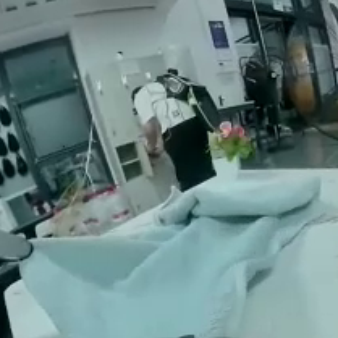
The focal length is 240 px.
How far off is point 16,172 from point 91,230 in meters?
1.284

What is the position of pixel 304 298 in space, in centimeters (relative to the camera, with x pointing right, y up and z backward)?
(12.9, -12.1, -18.8)

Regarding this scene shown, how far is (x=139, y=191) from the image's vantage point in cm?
288.2

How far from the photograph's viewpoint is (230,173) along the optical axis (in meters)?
0.665

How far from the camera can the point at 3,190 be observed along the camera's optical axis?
9.583 feet

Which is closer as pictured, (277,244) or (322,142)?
(277,244)

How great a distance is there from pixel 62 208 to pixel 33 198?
50.1 cm

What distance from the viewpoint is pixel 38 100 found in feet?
10.128

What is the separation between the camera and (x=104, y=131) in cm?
297.2

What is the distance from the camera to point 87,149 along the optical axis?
3272 millimetres

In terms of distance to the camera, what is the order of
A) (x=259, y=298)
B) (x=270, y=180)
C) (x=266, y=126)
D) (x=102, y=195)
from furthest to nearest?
(x=266, y=126), (x=102, y=195), (x=270, y=180), (x=259, y=298)

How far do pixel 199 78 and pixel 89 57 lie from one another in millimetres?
1514

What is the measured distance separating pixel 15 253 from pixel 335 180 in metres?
0.577

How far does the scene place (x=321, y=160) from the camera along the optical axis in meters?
2.238

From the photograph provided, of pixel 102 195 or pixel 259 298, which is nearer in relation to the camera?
pixel 259 298

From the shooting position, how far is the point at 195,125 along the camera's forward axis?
2060mm

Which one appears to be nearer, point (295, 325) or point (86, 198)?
point (295, 325)

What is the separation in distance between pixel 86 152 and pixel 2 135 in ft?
3.622

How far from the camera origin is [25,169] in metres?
3.026

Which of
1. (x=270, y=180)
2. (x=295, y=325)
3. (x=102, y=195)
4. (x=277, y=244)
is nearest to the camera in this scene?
(x=295, y=325)

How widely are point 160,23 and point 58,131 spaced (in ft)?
6.575

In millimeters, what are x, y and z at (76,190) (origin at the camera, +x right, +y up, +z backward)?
(-1172, -241, -3068)

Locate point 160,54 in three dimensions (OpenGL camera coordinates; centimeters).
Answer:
(-11.8, 138.9, -293.5)
